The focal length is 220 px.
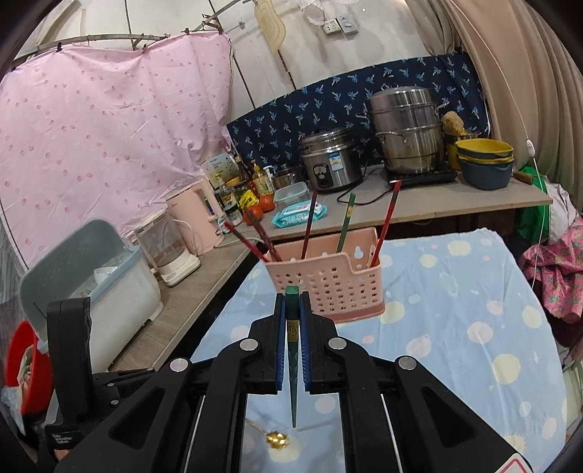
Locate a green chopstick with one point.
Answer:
(292, 364)

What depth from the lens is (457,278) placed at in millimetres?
356

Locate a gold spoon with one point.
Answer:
(277, 438)

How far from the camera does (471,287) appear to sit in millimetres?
322

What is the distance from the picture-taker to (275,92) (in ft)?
3.619

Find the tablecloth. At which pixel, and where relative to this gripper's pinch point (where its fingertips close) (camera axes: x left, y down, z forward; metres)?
(455, 291), offset (-0.302, 0.051, 0.207)

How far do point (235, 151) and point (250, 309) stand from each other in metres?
1.126

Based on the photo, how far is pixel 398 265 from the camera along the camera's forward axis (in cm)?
45.7

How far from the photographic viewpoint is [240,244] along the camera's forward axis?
29.12 inches

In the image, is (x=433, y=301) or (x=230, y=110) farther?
(x=230, y=110)

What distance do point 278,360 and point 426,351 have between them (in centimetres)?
30.6

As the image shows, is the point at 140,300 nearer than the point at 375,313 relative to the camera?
No

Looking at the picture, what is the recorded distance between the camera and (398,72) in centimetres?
75.2

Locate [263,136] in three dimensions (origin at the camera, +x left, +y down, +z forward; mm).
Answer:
(169, -625, 1195)

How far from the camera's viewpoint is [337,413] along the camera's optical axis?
0.240 m

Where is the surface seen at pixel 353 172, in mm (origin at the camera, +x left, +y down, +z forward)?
(-261, -309, 911)

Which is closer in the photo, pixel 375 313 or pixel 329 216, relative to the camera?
pixel 375 313

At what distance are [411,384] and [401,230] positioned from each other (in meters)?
0.646

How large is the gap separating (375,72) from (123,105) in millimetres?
1145

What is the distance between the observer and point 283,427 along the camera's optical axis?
242 millimetres
